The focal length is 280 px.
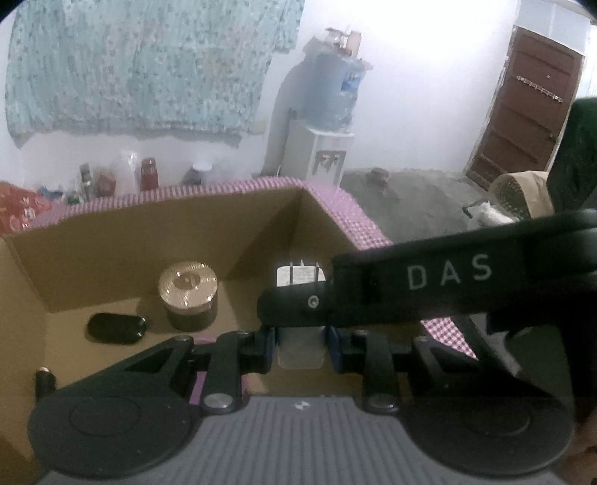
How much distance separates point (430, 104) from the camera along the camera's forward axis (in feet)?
5.58

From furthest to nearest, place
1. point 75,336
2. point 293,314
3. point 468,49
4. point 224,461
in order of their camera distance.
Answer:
point 468,49, point 75,336, point 293,314, point 224,461

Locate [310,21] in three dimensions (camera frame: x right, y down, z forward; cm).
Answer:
(3.5, -117.9, 101.4)

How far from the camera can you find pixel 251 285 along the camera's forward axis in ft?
0.98

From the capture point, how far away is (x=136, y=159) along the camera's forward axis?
1.10 m

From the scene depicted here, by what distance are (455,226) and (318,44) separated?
138.4cm

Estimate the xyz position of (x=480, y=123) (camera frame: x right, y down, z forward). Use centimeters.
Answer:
(177.9, -133.2, 211.1)

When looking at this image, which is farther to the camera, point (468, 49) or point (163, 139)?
point (468, 49)

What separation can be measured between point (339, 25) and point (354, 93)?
0.44 meters

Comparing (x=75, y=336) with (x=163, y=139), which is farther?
(x=163, y=139)

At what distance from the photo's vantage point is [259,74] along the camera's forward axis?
1.12 m

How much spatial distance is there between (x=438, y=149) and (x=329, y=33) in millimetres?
1482

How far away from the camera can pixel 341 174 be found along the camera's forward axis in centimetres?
148.6

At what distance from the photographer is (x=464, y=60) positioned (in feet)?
4.98

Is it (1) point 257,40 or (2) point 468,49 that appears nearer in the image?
(1) point 257,40

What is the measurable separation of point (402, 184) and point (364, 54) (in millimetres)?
990

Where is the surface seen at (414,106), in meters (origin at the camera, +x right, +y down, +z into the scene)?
(0.800, -1.077, 1.655)

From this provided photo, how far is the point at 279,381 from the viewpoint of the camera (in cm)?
22.3

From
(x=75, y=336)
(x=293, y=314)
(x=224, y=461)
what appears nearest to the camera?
(x=224, y=461)

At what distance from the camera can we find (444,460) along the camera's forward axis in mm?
37

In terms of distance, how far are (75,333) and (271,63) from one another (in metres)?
1.37

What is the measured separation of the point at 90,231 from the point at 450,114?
2484mm

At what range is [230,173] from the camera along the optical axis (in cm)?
134.1
